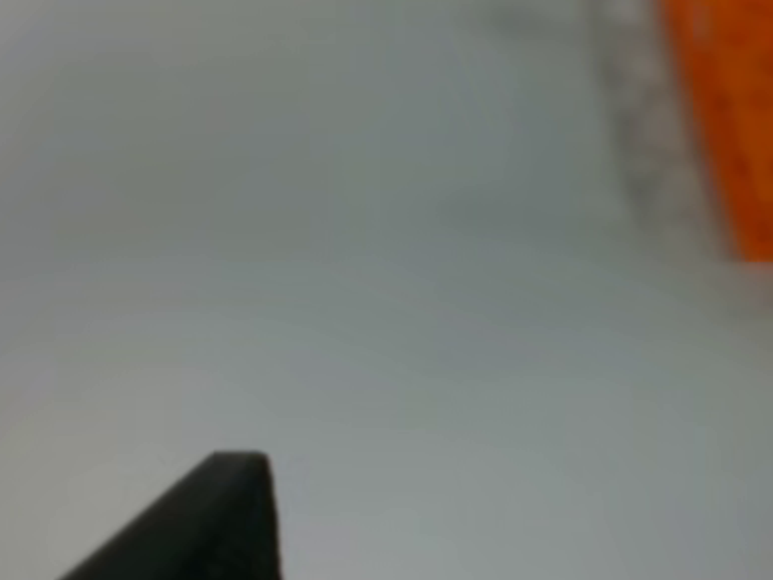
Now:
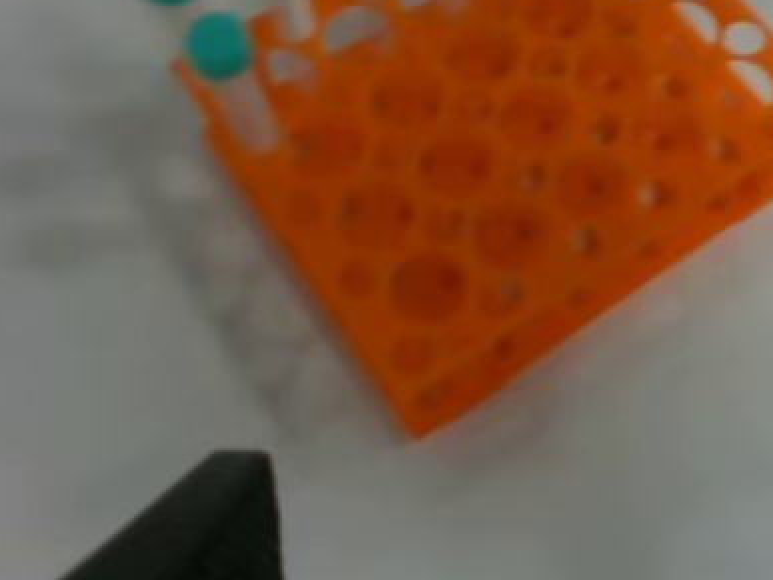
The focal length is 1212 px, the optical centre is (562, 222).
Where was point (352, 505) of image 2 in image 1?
[678, 288]
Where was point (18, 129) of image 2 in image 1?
out of view
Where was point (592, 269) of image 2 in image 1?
out of view
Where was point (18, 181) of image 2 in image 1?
out of view
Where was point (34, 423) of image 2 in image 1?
[455, 133]
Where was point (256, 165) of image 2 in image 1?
out of view
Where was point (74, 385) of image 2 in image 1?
[493, 118]
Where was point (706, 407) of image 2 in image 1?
out of view
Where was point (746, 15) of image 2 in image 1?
out of view
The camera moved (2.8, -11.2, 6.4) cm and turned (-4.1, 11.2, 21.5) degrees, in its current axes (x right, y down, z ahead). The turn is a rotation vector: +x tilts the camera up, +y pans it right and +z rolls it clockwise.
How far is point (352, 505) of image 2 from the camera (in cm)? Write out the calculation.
In image 1: (678, 288)
Lens distortion: small
Without the rotation = (678, 288) rotated by (4.1, -11.2, -21.5) degrees = (446, 200)
Shift in y = 200 - 505 = -305 px
Pixels from centre = 200 - 222 = -22 px
Depth = (focal length · move down - pixels from centre · move ahead) / shift = (1212 · (-11.2) - (-22) · 6.4) / (-305) = (-13574.4 - (-140.8)) / (-305) = -13433.6 / (-305) = 44.0 cm
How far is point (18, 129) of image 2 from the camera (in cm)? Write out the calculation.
In image 1: out of view, so can't triangulate
Depth by eye ≈ 52.3 cm
